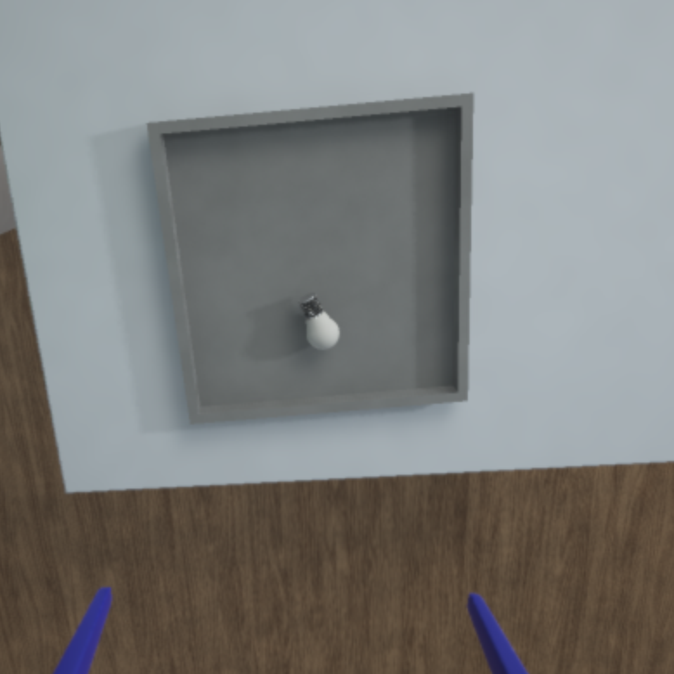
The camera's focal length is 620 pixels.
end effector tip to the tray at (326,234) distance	31.1 cm.
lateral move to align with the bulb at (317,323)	2.6 cm right.
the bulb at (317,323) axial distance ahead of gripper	28.7 cm.
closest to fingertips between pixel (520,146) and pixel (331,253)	Pixel (331,253).
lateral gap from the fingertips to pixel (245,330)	2.5 cm left.
